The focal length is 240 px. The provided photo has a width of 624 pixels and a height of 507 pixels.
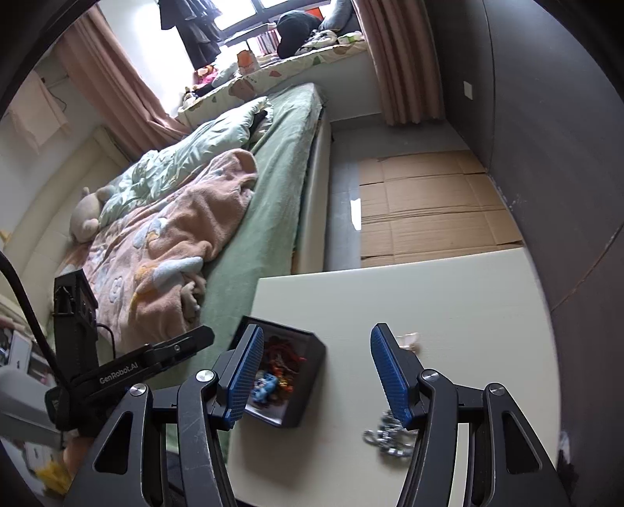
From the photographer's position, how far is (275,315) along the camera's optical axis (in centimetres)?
35.4

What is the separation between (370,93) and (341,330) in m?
1.593

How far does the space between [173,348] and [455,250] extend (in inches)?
34.83

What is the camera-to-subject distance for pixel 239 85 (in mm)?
1233

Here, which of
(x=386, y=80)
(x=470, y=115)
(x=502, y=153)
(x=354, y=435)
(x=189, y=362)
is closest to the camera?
(x=354, y=435)

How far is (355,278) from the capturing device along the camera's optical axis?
34.3cm

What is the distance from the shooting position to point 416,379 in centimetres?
7.0

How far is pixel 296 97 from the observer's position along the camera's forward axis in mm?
998

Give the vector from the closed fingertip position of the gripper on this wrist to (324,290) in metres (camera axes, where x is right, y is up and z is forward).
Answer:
(0.012, 0.004, 0.221)

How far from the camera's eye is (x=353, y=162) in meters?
1.262

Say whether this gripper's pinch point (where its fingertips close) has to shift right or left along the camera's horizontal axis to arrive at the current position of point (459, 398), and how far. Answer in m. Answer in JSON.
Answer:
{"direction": "right", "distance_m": 0.044}

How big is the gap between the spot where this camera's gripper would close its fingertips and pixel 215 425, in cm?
7.7

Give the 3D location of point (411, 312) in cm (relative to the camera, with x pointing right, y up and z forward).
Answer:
(12.3, -5.7, 28.7)

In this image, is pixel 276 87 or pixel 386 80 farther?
pixel 276 87

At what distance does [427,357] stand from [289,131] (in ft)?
2.638

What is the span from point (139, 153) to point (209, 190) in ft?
6.371

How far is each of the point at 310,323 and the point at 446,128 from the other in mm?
1569

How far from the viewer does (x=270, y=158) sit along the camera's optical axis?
2.104 ft

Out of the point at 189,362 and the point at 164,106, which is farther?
the point at 164,106

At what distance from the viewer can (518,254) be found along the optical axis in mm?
260

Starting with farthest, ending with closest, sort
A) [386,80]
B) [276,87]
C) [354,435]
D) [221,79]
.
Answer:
[221,79] → [276,87] → [386,80] → [354,435]

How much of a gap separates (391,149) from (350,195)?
0.450 metres

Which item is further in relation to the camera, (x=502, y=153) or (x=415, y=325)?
(x=502, y=153)

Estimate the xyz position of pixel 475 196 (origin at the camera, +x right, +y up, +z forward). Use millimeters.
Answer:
(708, 317, 860)

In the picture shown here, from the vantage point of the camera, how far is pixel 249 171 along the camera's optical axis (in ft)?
1.988

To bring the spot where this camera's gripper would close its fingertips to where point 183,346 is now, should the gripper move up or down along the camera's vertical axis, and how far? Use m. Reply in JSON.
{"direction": "down", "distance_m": 0.022}

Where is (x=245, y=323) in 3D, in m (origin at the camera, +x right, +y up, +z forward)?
(-0.091, -0.072, 0.300)
